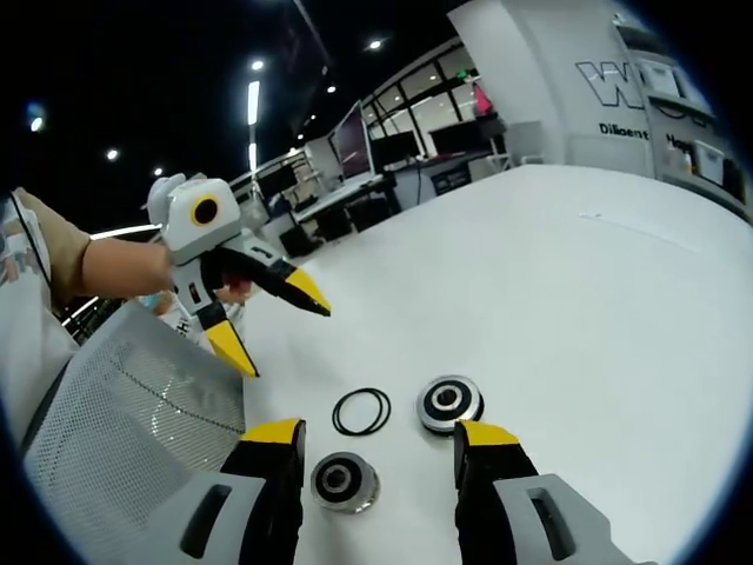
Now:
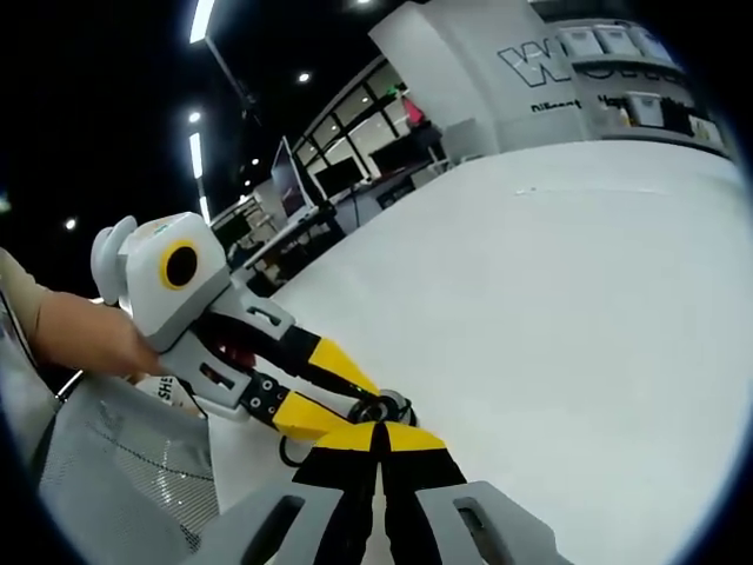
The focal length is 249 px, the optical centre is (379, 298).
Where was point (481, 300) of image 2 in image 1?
[541, 312]
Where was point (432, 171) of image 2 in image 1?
[490, 163]
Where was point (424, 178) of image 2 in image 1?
[481, 169]
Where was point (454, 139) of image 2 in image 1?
[518, 137]
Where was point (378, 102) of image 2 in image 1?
[446, 83]
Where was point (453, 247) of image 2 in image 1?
[517, 252]
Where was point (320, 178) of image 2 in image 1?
[375, 145]
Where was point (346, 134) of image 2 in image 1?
[408, 107]
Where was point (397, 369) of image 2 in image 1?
[459, 358]
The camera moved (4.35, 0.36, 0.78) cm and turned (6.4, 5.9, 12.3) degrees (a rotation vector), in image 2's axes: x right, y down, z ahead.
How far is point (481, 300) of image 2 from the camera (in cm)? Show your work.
Same point in image 1: (541, 312)
Lens distortion: too large to triangulate
Estimated depth ≈ 20.0 cm
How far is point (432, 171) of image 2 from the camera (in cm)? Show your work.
Same point in image 1: (490, 163)
Lens distortion: too large to triangulate
Estimated depth ≈ 189.8 cm
